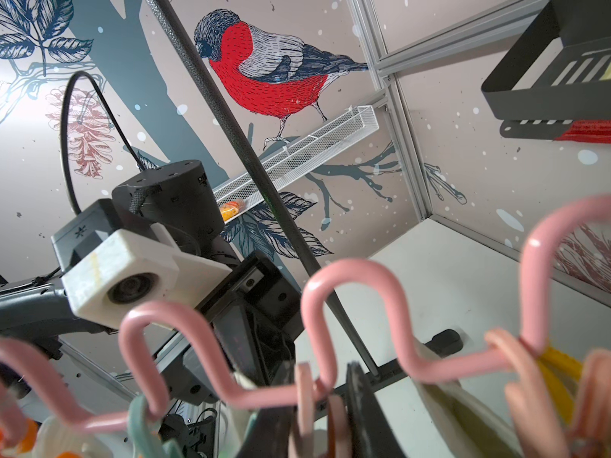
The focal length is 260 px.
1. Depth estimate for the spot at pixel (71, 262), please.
Around 11.8 centimetres
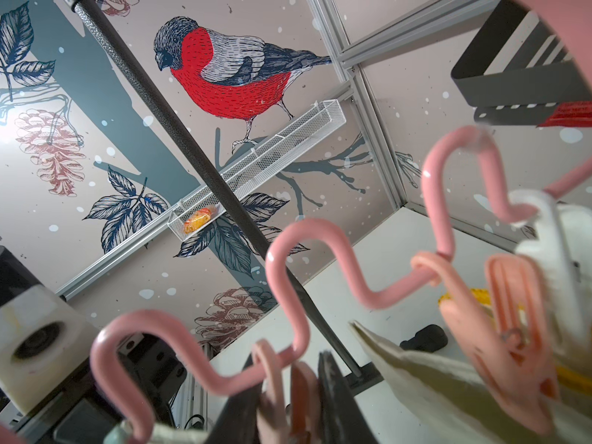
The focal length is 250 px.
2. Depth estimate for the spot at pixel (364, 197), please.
Around 78.1 centimetres
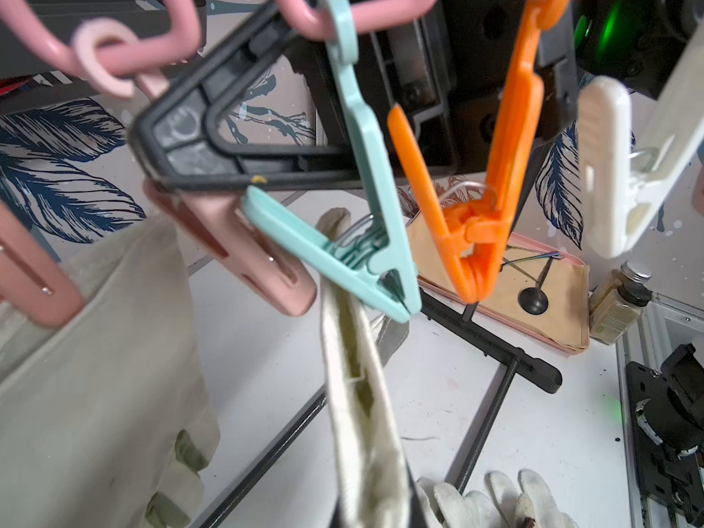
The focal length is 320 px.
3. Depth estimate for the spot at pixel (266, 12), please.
Around 6.5 centimetres
